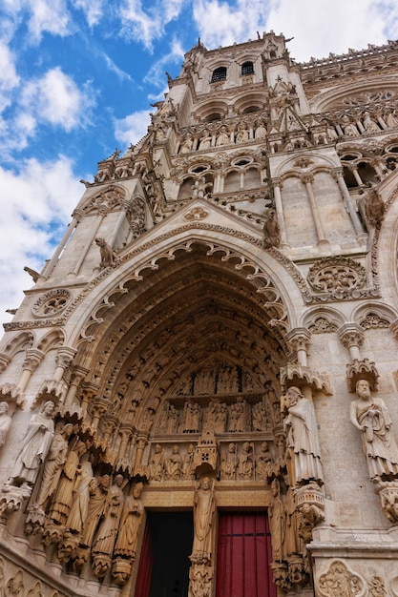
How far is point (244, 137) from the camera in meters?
17.1

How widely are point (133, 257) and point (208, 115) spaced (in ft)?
49.3

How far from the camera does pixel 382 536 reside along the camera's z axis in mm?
4730

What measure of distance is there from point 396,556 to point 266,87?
21.1 metres

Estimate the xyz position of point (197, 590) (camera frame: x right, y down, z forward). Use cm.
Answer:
(-3, 463, 680)

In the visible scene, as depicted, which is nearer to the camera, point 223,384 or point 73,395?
point 73,395

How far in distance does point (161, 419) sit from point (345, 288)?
4922mm

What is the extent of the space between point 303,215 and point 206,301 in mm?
2981

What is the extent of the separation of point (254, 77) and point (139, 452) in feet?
71.5

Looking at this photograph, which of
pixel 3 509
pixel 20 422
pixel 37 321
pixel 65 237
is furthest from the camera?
pixel 65 237

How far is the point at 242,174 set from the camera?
1479 centimetres

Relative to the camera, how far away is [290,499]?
7000 mm

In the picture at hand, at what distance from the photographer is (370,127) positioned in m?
14.6

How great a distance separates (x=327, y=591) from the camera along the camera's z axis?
4434 mm

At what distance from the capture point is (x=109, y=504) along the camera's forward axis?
7.65 m

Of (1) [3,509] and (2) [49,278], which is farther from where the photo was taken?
(2) [49,278]

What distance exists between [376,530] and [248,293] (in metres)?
5.26

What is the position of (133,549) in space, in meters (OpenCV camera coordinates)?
(-1.13, 4.33, 7.39)

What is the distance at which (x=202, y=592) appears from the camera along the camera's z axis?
267 inches

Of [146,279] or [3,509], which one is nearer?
[3,509]

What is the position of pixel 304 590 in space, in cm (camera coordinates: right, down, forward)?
(151, 416, 611)

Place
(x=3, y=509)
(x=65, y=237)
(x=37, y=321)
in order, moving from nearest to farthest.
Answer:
1. (x=3, y=509)
2. (x=37, y=321)
3. (x=65, y=237)

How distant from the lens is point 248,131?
17516mm
